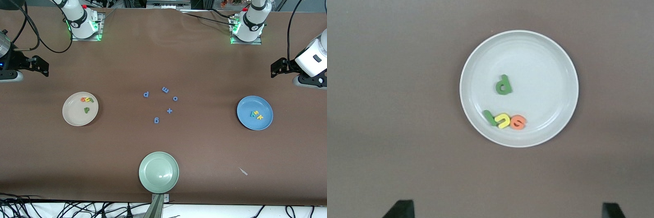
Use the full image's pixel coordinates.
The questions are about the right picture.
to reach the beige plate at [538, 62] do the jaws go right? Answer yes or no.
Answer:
yes
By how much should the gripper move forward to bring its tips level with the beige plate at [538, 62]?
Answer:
About 389 millimetres, forward only.
